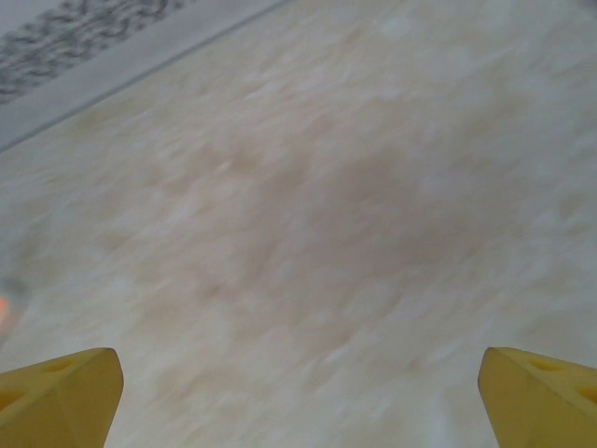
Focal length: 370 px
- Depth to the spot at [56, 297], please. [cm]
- About 37.6 cm
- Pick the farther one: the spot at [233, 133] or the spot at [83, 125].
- The spot at [83, 125]
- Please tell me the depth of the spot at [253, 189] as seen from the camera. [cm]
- About 34.9 cm
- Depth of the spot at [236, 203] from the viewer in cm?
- About 34.8 cm
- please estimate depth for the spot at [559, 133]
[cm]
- About 27.2 cm
